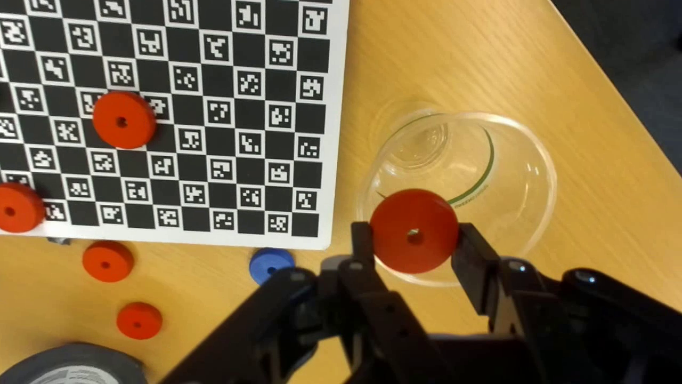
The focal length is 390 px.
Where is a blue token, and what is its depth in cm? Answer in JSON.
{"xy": [266, 263], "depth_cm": 31.9}
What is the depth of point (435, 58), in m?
0.260
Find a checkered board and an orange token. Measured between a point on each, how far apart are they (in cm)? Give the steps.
Checkered board: at (333, 159), depth ~ 27.2 cm
Orange token: at (414, 210), depth ~ 16.1 cm
Difference across the image ~ 4.8 cm
Depth difference = 27.2 - 16.1 = 11.1 cm
Straight-line distance = sqrt(difference across the image**2 + depth difference**2) = sqrt(4.8**2 + 11.1**2) = 12.1 cm
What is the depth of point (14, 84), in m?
0.246
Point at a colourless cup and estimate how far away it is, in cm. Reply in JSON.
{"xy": [513, 186], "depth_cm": 30.4}
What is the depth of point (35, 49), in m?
0.239
